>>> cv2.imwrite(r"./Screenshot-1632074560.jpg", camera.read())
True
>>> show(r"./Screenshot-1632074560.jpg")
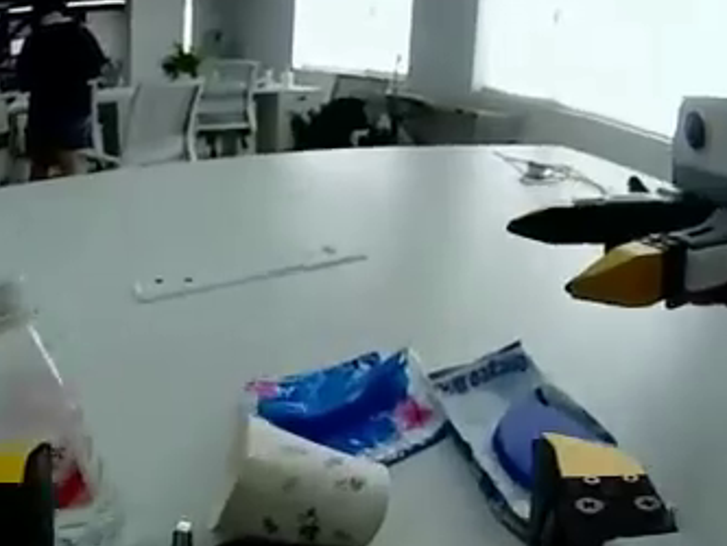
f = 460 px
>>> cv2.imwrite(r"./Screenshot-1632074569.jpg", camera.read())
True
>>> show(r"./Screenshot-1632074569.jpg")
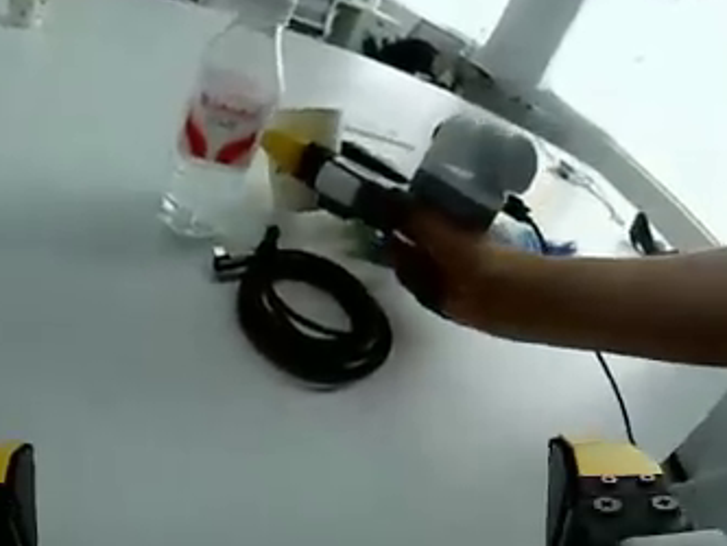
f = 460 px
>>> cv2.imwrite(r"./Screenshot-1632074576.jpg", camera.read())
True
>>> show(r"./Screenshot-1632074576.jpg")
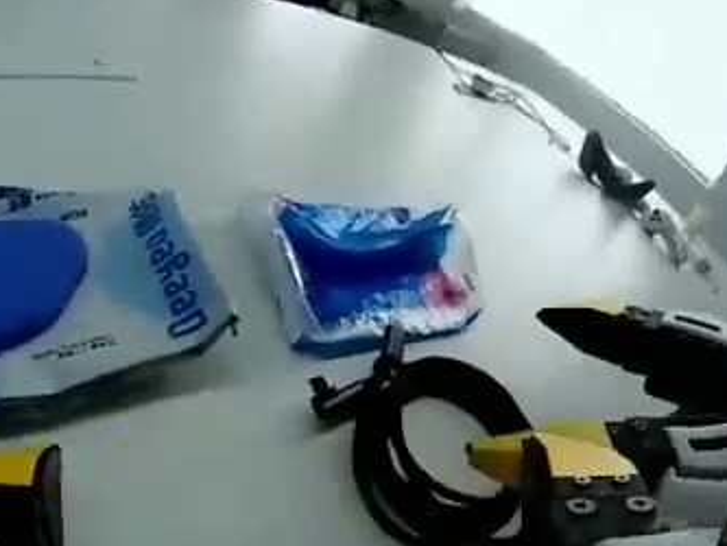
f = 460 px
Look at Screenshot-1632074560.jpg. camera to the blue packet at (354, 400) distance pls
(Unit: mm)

The camera is 326 mm from the blue packet at (354, 400).

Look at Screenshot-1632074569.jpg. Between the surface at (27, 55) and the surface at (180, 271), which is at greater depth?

The surface at (27, 55) is further.

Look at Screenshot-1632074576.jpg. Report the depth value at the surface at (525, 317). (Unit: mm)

325 mm.

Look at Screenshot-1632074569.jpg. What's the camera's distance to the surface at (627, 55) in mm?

Close to 2268 mm.

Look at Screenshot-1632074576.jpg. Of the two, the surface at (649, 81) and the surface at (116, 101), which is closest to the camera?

The surface at (116, 101) is closer to the camera.

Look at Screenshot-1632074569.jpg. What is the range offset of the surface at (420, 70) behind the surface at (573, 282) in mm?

Around 2408 mm, I think.

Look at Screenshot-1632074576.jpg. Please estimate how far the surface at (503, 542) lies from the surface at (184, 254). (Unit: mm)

They're about 186 mm apart.

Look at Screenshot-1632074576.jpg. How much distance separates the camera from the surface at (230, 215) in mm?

It's 261 mm away.

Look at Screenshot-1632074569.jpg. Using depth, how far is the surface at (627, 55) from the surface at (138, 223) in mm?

Straight line: 2963 mm.

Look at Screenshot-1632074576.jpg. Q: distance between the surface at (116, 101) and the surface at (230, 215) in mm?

approx 154 mm

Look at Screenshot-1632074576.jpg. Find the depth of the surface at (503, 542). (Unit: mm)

That's 170 mm.

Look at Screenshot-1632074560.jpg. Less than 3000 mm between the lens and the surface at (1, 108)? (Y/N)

Y.

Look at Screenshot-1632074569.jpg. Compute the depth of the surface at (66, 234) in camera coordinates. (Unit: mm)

It's 251 mm away.

